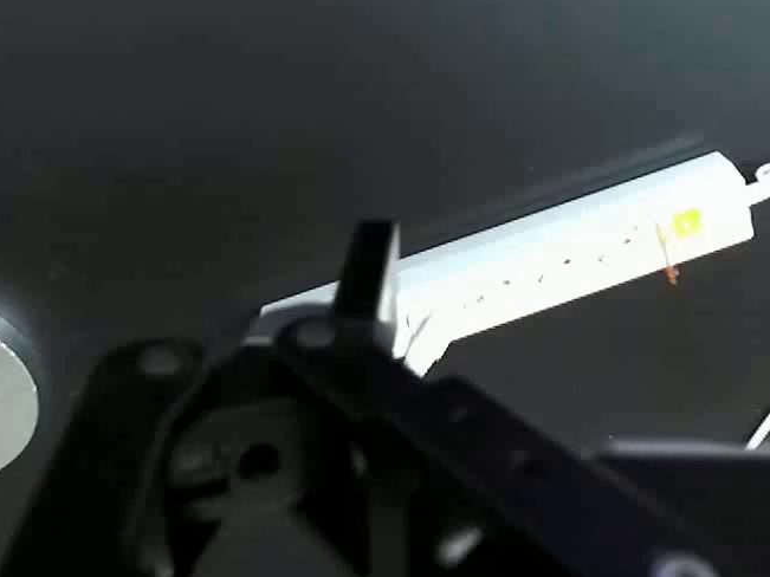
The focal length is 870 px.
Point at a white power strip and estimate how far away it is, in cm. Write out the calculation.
Pixel: (670, 218)
Edges: (548, 208), (580, 296)
Span in pixels = √((580 − 548)² + (296 − 208)²) = 94 px
Actual span ≈ 6.2 cm
Distance = focal length × actual span / span in pixels = 870 × 6.2 / 94 = 57.4 cm
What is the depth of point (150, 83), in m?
0.498
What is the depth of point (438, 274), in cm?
55.4
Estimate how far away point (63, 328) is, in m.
0.561
